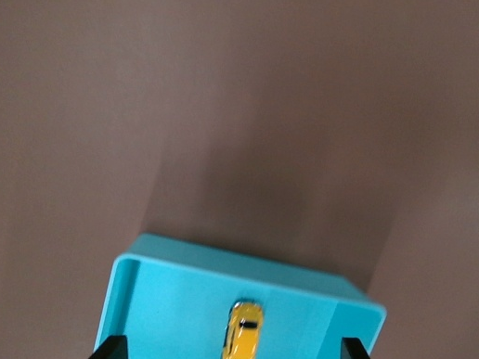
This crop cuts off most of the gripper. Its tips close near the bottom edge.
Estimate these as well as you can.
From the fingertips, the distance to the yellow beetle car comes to 325 mm.
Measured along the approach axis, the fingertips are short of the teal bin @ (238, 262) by 266 mm.
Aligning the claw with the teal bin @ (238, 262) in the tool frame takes 14 mm to the left and 27 mm down.
